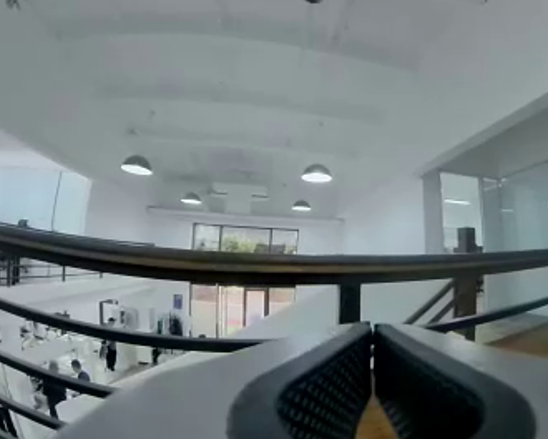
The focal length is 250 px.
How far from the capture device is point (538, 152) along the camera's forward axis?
7.148ft

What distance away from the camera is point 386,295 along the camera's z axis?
7.547 ft

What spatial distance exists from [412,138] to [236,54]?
9.807ft

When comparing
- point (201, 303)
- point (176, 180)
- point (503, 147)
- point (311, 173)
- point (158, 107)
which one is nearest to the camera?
point (503, 147)

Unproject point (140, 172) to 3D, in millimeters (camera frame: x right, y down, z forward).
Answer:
(-2336, -763, 4411)

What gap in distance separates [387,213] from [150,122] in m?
5.36

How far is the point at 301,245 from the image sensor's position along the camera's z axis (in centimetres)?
666.1

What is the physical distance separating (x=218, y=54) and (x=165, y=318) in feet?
27.21

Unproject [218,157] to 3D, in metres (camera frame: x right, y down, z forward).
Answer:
(-1.439, -1.536, 6.513)

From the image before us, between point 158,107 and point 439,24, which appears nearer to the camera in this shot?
point 439,24

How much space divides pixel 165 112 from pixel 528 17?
590.3 cm

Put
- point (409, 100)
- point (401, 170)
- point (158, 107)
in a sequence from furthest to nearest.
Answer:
point (158, 107), point (401, 170), point (409, 100)

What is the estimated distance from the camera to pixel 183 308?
28.902ft

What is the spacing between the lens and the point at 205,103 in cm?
469.8

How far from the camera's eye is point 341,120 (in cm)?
454.6

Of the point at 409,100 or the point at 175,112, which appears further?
the point at 175,112

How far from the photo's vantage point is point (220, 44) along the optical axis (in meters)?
3.32

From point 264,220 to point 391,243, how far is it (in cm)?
331.9

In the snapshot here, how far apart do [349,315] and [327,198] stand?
5.97m

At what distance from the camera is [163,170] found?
23.201ft

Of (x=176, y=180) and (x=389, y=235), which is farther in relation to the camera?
(x=176, y=180)

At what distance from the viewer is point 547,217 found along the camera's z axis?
7.608 ft

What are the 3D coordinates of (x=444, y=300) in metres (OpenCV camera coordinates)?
(1.875, 0.994, 2.371)
